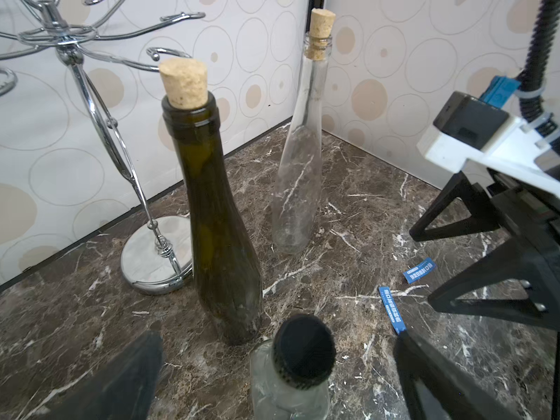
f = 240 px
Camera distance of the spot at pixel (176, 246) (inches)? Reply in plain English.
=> The depth of the spot at pixel (176, 246) is 16.6 inches.
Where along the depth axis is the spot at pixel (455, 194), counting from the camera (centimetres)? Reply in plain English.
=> The depth of the spot at pixel (455, 194) is 24.3 centimetres.
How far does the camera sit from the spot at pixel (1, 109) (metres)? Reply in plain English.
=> Along the camera's viewing axis, the spot at pixel (1, 109) is 0.310 metres out.
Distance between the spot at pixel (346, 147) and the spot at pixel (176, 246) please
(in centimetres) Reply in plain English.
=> The Euclidean distance from the spot at pixel (346, 147) to the spot at pixel (176, 246) measures 51.1 centimetres.
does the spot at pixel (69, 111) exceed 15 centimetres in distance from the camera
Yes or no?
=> Yes
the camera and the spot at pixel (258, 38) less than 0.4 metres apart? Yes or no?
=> No
